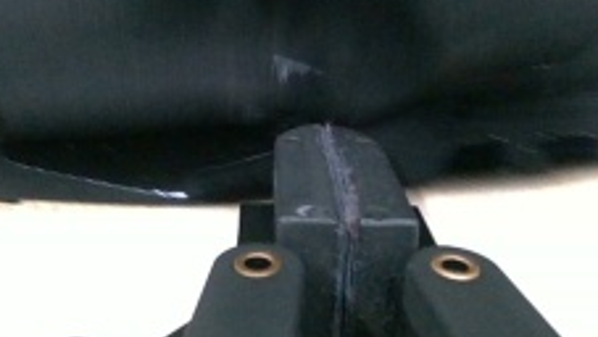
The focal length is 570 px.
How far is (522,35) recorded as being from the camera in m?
0.11

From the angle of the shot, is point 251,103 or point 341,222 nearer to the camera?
point 341,222

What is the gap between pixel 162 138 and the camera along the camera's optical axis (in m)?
0.11

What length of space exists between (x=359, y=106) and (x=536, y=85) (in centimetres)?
3.4

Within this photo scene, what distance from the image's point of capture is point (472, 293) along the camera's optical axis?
64 mm

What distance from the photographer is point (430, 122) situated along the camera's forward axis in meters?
0.11

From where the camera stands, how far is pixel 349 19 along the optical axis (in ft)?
0.36

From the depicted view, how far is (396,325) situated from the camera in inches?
2.98

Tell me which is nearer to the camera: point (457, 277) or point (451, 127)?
point (457, 277)

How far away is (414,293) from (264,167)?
1.80 inches

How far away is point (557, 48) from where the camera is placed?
0.356ft

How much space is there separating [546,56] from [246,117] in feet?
0.19

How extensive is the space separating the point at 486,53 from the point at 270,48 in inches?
1.58

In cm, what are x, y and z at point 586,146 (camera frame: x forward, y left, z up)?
(10.4, -5.0, 0.4)

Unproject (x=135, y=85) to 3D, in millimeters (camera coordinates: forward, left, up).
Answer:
(106, 31, 16)

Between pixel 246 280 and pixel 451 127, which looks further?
pixel 451 127

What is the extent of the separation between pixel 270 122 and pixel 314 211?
0.04m

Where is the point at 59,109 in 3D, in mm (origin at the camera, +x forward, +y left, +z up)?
(108, 47, 11)

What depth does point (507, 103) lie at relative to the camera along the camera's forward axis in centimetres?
11.0

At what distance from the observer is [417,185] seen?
10.3cm
